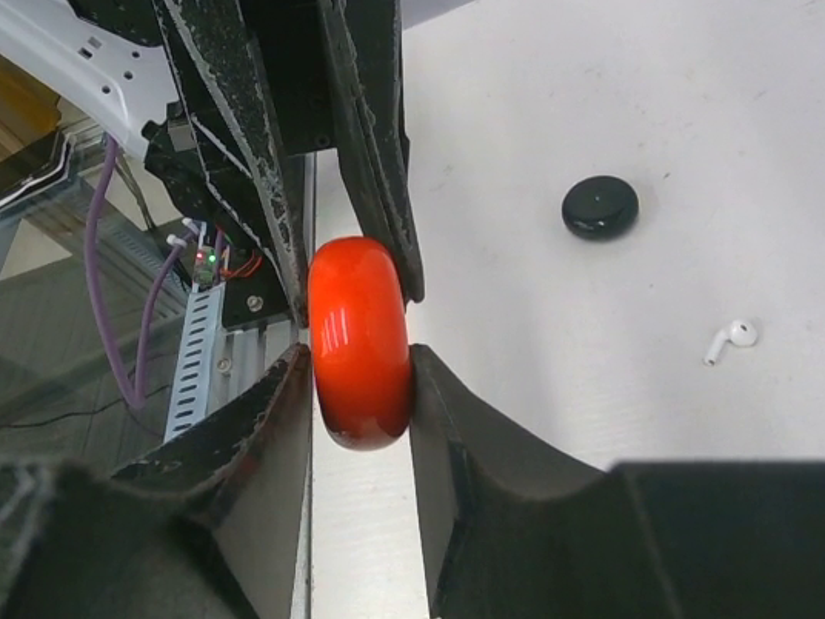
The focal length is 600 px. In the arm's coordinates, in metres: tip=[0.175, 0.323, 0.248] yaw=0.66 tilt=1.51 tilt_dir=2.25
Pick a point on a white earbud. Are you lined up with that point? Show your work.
White earbud: pixel (731, 337)
Going straight down, the gripper lands at: (359, 355)
Offset right in the image ≈ 0.129 m
Offset up in the image ≈ 0.097 m
Image right, in the arm's axes = (cos(yaw), sin(yaw)) = (cos(0.66), sin(0.66)) = (0.790, 0.613)
Image up, in the arm's axes = (-sin(yaw), cos(yaw)) = (-0.613, 0.790)
Move = offset right · image right + offset up · image up = 0.129 · (0.790, 0.613) + 0.097 · (-0.613, 0.790) = (0.042, 0.156) m
Target = tip + move = (0.175, 0.323) + (0.042, 0.156) = (0.217, 0.479) m
Length of the move = √(0.042² + 0.156²) = 0.162 m
Lined up (within 0.02 m)? 0.162 ≥ 0.02, so no
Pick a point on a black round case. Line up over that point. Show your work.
Black round case: pixel (599, 205)
Going straight down, the gripper lands at: (359, 355)
Offset right in the image ≈ 0.081 m
Offset up in the image ≈ 0.203 m
Image right, in the arm's axes = (cos(yaw), sin(yaw)) = (cos(0.66), sin(0.66)) = (0.790, 0.613)
Image up, in the arm's axes = (-sin(yaw), cos(yaw)) = (-0.613, 0.790)
Move = offset right · image right + offset up · image up = 0.081 · (0.790, 0.613) + 0.203 · (-0.613, 0.790) = (-0.060, 0.210) m
Target = tip + move = (0.175, 0.323) + (-0.060, 0.210) = (0.115, 0.533) m
Length of the move = √((-0.060)² + 0.210²) = 0.218 m
Lined up to begin with (within 0.02 m)? 0.218 ≥ 0.02, so no
